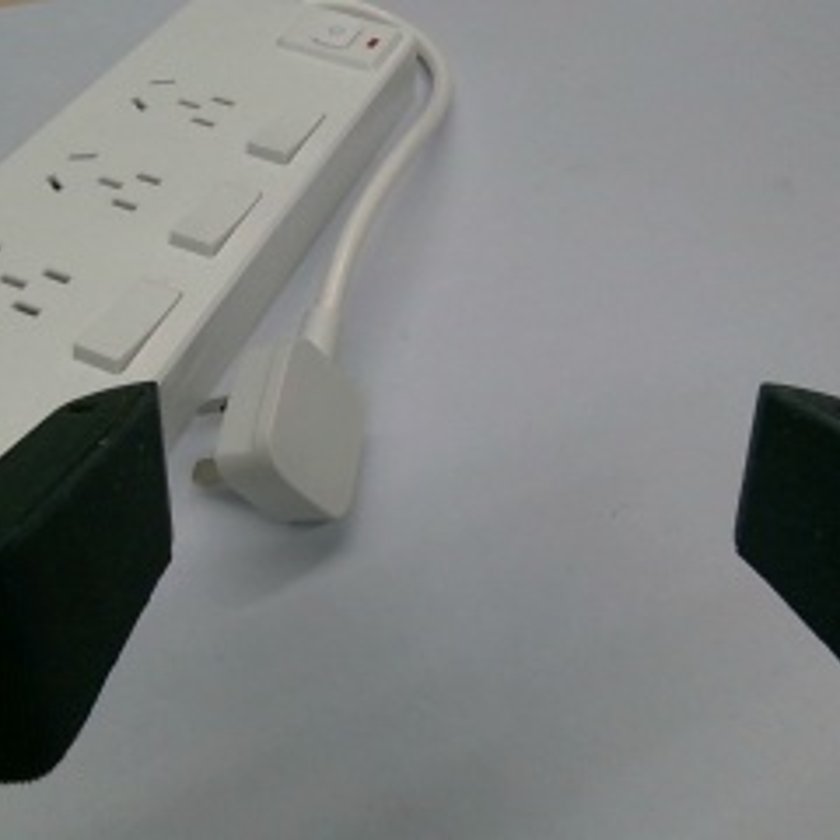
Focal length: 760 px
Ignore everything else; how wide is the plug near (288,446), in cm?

approx. 3.5 centimetres

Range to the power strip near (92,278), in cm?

approx. 20.0 centimetres

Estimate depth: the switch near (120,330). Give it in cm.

approx. 18.7 centimetres

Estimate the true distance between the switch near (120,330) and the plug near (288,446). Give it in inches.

approx. 2.2 inches

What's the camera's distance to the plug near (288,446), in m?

approx. 0.166 metres

